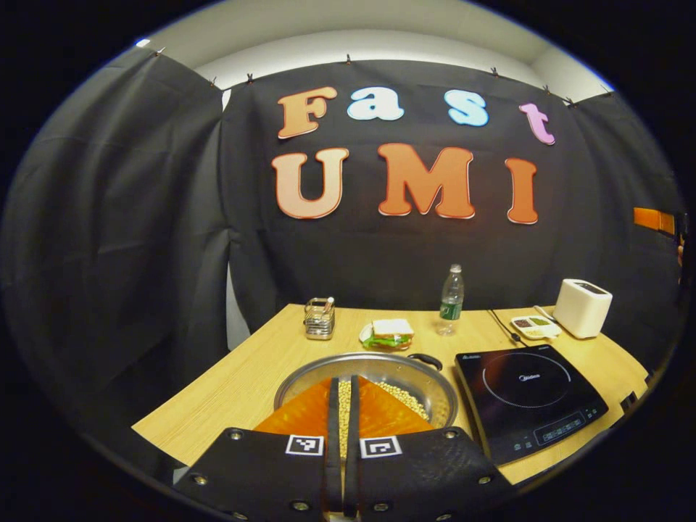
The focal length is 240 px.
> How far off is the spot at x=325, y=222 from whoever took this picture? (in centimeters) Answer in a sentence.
The spot at x=325, y=222 sits 84.5 centimeters from the camera.
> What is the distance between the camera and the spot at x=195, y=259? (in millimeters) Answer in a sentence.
The spot at x=195, y=259 lies at roughly 734 millimeters from the camera.
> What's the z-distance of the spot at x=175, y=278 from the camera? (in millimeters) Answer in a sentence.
The spot at x=175, y=278 lies at roughly 643 millimeters from the camera.
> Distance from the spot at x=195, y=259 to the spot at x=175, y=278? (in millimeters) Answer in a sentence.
The vector from the spot at x=175, y=278 to the spot at x=195, y=259 has a length of 123 millimeters.
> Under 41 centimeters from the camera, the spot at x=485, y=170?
Nope.
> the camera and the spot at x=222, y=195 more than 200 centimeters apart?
Nope.
